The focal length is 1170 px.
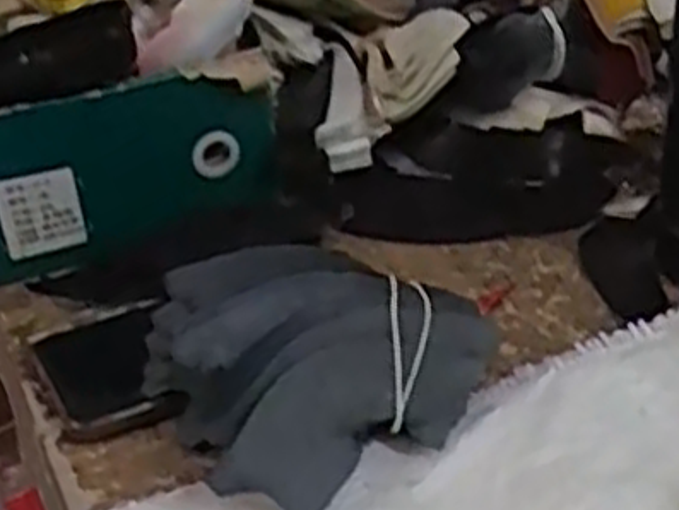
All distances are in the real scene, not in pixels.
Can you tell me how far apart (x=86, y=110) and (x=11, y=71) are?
0.276 feet

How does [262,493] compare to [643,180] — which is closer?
[262,493]

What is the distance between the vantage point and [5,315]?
60.9 centimetres

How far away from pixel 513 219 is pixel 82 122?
0.233m

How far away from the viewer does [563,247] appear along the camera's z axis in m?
0.621

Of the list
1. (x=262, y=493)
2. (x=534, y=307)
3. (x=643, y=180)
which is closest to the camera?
(x=262, y=493)

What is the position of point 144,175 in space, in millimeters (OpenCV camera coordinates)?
(-105, -42, 642)

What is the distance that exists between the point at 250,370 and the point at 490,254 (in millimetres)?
208

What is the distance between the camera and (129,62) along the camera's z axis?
639mm

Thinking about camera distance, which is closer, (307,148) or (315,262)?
(315,262)

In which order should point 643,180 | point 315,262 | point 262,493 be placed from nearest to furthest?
1. point 262,493
2. point 315,262
3. point 643,180

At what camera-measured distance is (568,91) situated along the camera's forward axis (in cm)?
70.8

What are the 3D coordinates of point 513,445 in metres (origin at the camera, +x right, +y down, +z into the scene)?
(0.072, 0.079, 0.478)

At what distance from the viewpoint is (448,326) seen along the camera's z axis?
48.4 cm

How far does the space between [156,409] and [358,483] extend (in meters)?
0.103

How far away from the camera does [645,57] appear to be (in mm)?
672

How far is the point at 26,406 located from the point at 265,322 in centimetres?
15.1

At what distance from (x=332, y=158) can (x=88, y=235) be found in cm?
14.0

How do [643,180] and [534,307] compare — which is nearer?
[534,307]

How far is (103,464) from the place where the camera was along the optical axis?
495mm

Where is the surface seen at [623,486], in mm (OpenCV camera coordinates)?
(113, 92, 457)

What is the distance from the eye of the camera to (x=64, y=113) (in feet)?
1.925

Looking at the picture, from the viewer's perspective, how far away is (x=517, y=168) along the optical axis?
0.676 meters
